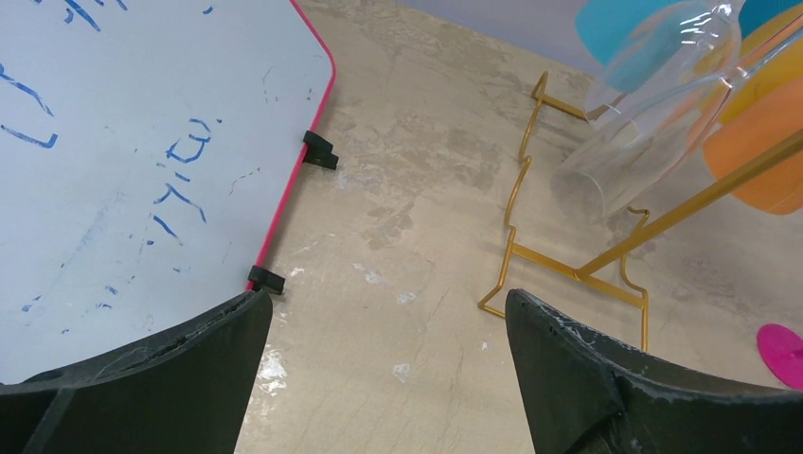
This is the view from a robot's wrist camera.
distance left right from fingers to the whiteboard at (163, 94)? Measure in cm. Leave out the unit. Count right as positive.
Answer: -16.6
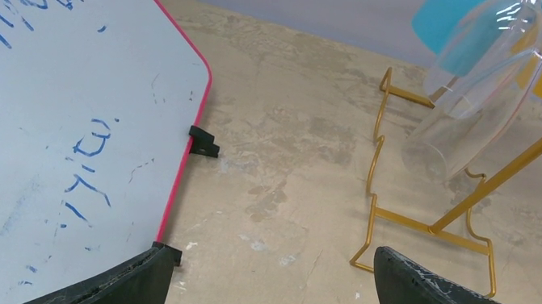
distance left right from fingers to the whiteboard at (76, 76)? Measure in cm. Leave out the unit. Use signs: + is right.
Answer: -17.5
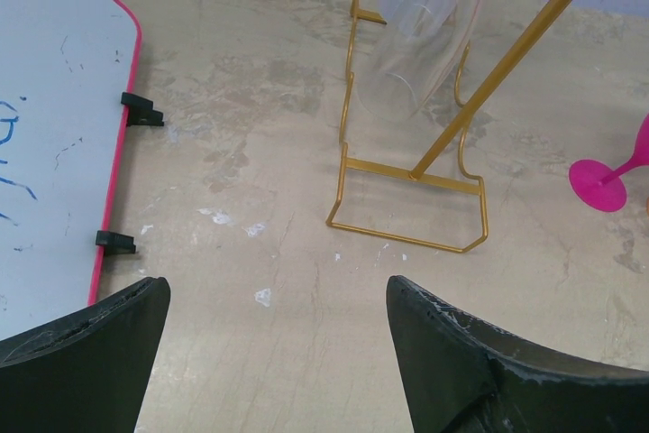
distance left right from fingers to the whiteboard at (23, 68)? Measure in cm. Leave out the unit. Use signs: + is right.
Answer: -21.6
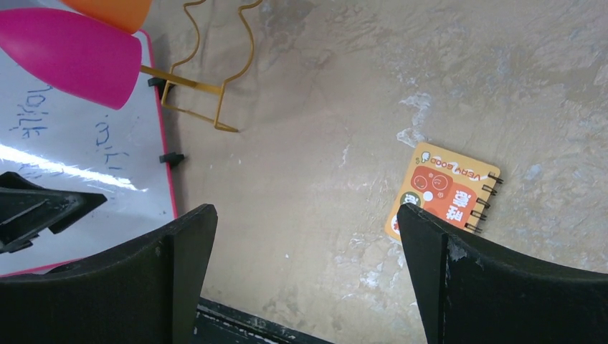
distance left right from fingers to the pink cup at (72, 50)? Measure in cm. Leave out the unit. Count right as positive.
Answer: -21.9
